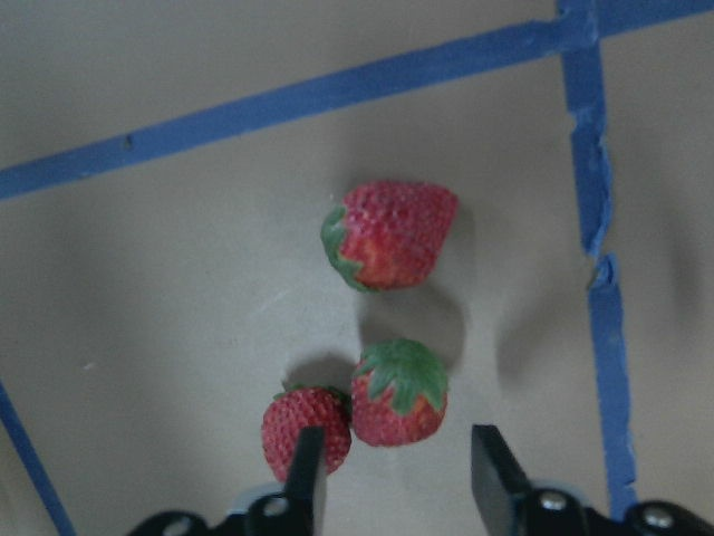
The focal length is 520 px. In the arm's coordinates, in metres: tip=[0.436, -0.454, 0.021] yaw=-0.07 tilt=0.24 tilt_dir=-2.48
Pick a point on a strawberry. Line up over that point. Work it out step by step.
Strawberry: pixel (383, 237)
Where the gripper would land: (405, 416)
Offset right in the image ≈ -0.003 m
Offset up in the image ≈ 0.071 m
Image right, in the arm's axes = (cos(yaw), sin(yaw)) = (cos(-0.07), sin(-0.07)) = (0.998, -0.070)
Image up, in the arm's axes = (-sin(yaw), cos(yaw)) = (0.070, 0.998)
Move = offset right * image right + offset up * image up = -0.003 * (0.998, -0.070) + 0.071 * (0.070, 0.998) = (0.002, 0.071) m
New position = tip + move = (0.436, -0.454) + (0.002, 0.071) = (0.438, -0.383) m
Length of the move = sqrt(0.002^2 + 0.071^2) = 0.071 m
Lined up already (within 0.02 m)? 0.071 >= 0.02, so no
